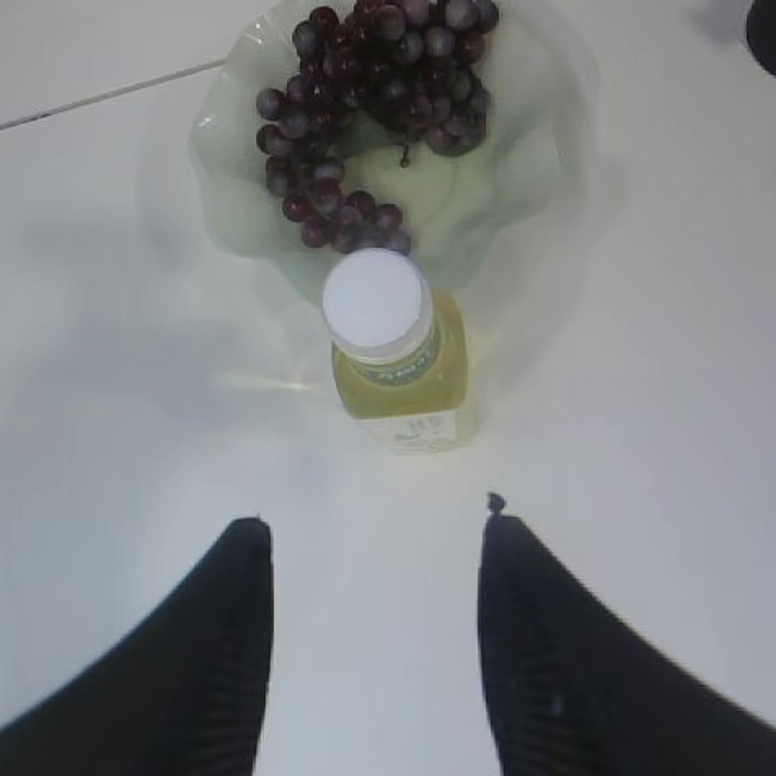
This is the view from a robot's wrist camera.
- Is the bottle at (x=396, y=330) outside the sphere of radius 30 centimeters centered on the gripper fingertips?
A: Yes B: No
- B
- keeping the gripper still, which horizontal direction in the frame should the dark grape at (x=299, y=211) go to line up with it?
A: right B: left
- A
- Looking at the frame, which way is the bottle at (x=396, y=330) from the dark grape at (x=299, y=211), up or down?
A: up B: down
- B
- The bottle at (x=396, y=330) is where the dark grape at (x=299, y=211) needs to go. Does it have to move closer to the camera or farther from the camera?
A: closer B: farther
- A
